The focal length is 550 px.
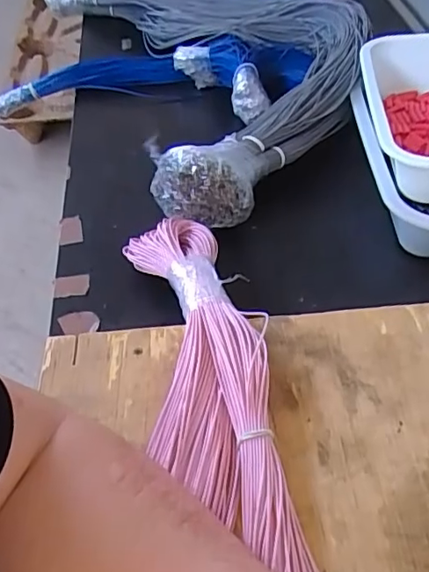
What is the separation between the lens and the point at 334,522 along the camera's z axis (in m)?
0.390

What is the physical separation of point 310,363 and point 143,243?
219 mm

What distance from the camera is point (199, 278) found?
51.4 cm

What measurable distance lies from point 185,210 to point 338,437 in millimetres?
304

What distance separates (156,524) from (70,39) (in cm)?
196.7

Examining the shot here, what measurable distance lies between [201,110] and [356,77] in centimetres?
25.5

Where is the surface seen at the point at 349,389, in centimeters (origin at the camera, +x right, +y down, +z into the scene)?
(11.0, 8.4, 45.4)

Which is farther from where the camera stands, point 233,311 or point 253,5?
point 253,5

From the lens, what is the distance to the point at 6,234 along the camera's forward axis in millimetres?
1578

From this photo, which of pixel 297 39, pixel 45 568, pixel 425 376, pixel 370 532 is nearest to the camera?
pixel 45 568

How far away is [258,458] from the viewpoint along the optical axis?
0.395 m

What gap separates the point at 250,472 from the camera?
1.275 feet

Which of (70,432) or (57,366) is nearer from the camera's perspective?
(70,432)

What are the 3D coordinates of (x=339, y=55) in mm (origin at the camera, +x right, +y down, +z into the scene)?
(167, -308, 724)

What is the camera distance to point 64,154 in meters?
1.651

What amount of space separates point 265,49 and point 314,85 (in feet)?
0.513

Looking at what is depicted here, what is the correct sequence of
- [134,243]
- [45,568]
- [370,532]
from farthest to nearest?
[134,243], [370,532], [45,568]

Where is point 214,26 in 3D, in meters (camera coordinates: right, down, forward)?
(-0.001, -0.395, 0.826)

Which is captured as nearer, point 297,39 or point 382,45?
point 382,45

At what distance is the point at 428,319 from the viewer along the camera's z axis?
493mm

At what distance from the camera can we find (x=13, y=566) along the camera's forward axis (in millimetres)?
334

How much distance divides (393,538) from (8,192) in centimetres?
155.0

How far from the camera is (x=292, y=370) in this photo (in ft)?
1.521
